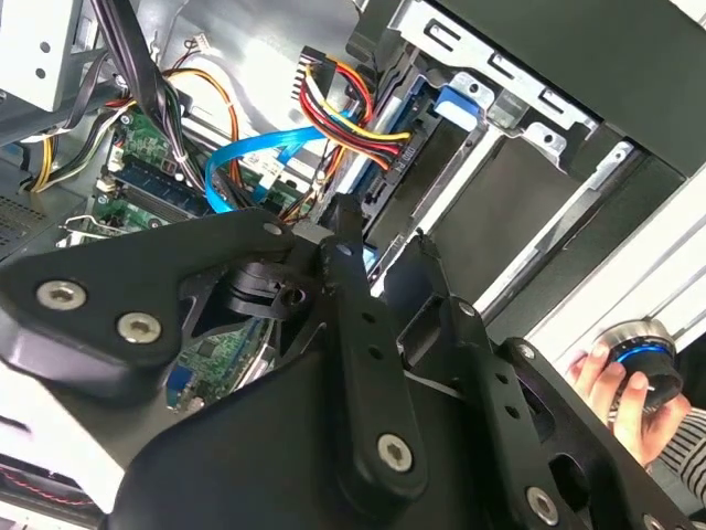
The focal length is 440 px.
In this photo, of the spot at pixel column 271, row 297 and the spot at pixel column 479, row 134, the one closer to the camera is the spot at pixel column 271, row 297.
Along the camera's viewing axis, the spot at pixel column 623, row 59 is 5.5 inches out.
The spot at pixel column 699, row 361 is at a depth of 25.3 inches.
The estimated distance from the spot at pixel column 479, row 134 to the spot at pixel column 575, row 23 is 2.0 inches.
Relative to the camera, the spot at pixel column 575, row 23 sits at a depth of 5.3 inches.
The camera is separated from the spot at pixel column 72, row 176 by 13.6 inches.
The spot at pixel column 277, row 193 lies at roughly 13.5 inches from the camera.
